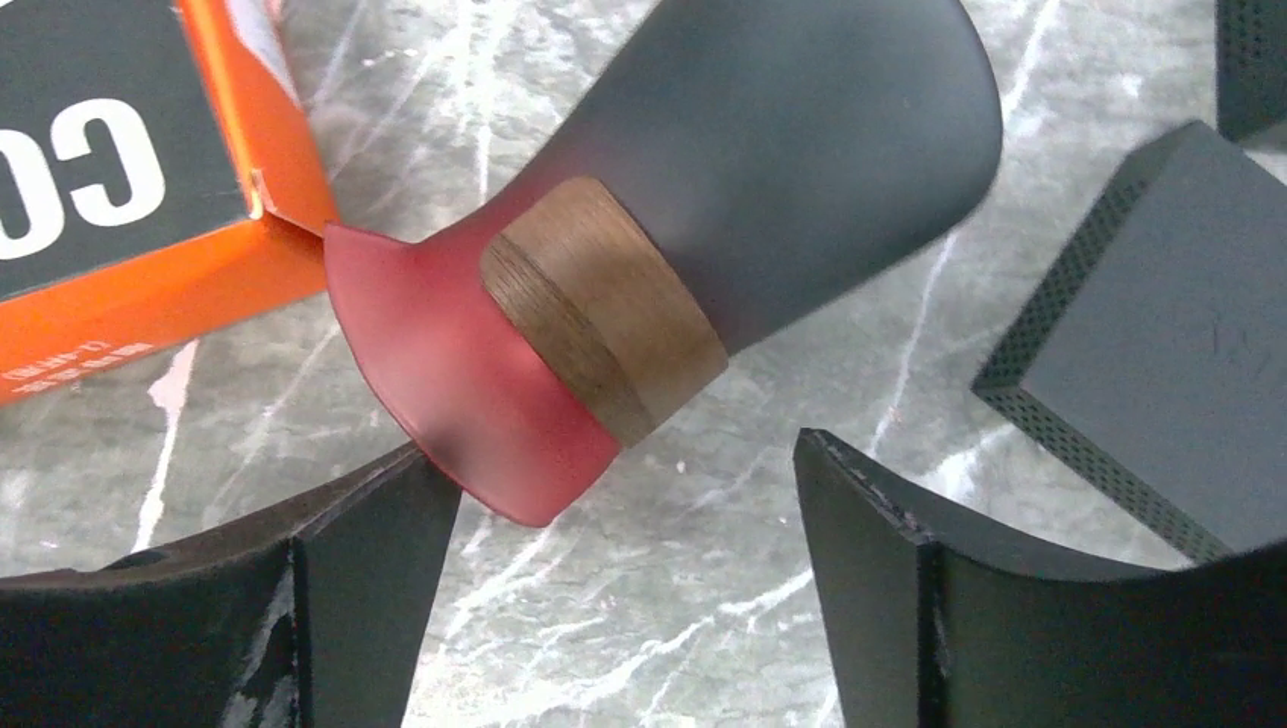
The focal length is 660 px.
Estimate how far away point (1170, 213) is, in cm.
18.8
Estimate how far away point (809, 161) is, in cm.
11.9
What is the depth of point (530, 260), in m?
0.119
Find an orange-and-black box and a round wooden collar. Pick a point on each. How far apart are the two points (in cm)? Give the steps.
Orange-and-black box: at (167, 205), depth ≈ 14.1 cm
Round wooden collar: at (592, 296), depth ≈ 12.0 cm
Offset in the image plane ≈ 9.7 cm
Depth offset = 14.1 - 12.0 = 2.1 cm
Straight-line distance = √(offset in the image plane² + depth offset²) = √(9.7² + 2.1²) = 9.9 cm
